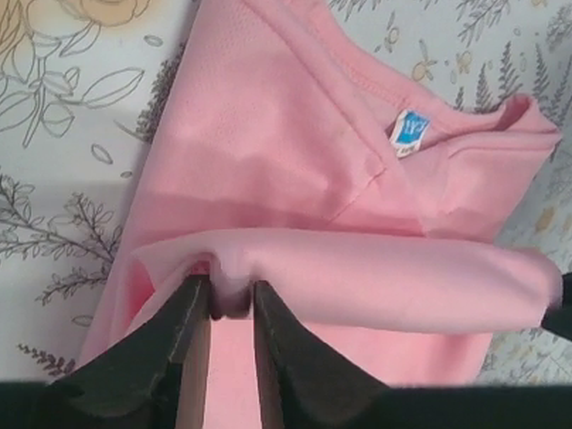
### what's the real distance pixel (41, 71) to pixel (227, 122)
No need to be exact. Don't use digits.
fifty-eight millimetres

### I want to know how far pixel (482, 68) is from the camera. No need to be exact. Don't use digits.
two hundred seventy-nine millimetres

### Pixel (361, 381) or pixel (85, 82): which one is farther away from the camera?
pixel (85, 82)

